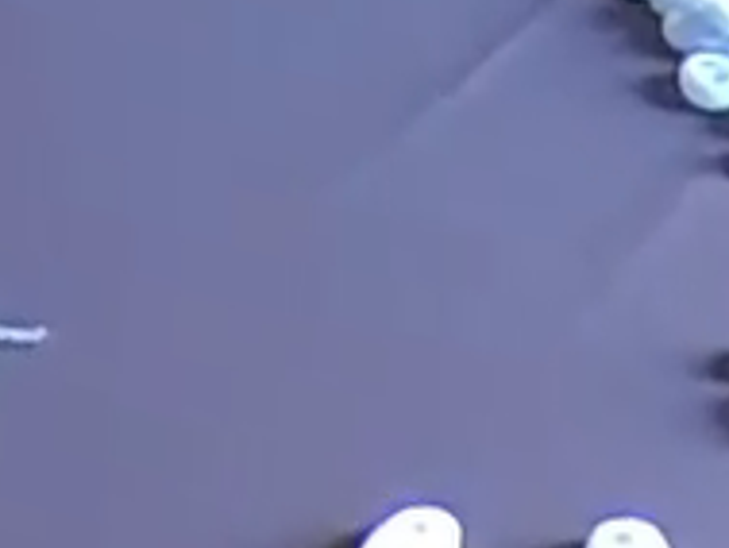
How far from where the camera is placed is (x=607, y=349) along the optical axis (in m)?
0.49

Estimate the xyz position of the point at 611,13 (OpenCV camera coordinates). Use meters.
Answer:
(0.067, -0.071, 0.617)

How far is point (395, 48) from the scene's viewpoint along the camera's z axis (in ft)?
2.03

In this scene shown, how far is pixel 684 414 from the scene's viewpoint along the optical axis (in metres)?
0.47

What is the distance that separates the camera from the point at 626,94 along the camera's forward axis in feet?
1.91

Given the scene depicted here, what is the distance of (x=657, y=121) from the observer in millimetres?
572

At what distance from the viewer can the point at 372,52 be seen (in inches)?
24.32

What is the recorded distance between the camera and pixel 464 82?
0.61m

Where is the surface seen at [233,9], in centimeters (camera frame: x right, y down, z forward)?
(-3.7, -7.4, 64.2)

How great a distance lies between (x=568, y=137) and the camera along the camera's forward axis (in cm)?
57.2

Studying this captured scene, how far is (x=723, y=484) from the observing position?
44.6 centimetres

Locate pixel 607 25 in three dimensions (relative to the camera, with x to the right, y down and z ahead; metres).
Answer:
(0.065, -0.067, 0.611)
